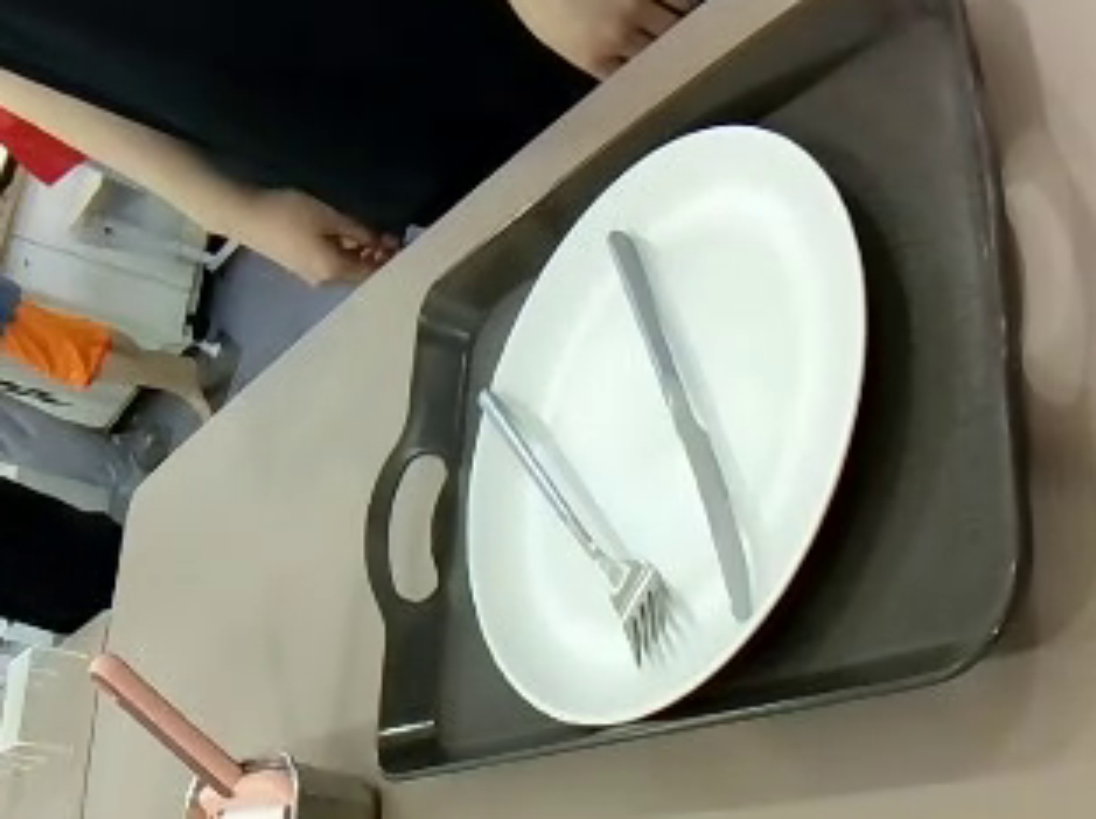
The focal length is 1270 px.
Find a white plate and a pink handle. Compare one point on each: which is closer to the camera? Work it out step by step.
White plate: pixel (737, 218), depth ≈ 50.6 cm
Pink handle: pixel (106, 666), depth ≈ 68.9 cm
Depths: 50.6 < 68.9
Answer: white plate
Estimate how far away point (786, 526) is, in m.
0.44
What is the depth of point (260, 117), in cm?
79.2
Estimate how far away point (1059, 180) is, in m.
0.39
